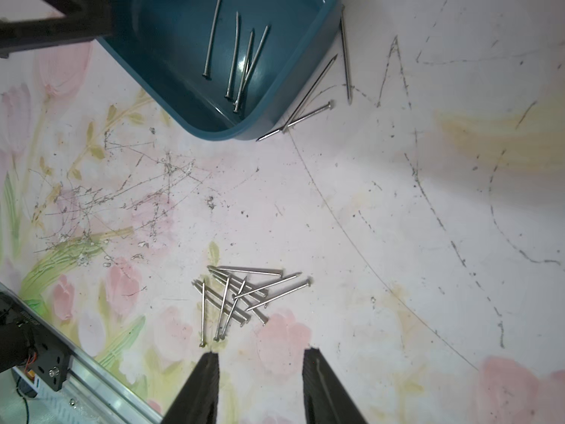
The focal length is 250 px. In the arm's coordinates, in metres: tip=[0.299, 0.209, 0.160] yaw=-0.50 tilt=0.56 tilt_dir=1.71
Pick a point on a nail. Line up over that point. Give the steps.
Nail: at (308, 283)
Where the gripper would land: (315, 275)
Gap right in the image: about -0.006 m
Gap up in the image: about -0.008 m
Image right, in the arm's axes = (cos(yaw), sin(yaw)) = (cos(-0.50), sin(-0.50)) = (0.878, -0.479)
Image up, in the arm's axes = (-sin(yaw), cos(yaw)) = (0.479, 0.878)
Move = gap right * image right + gap up * image up = -0.006 * (0.878, -0.479) + (-0.008) * (0.479, 0.878) = (-0.009, -0.004) m
Goal = tip + move = (0.299, 0.209) + (-0.009, -0.004) = (0.290, 0.205) m
Distance to move = sqrt((-0.009)^2 + (-0.004)^2) = 0.010 m
Lined up already (within 0.02 m)? 0.010 < 0.02, so yes
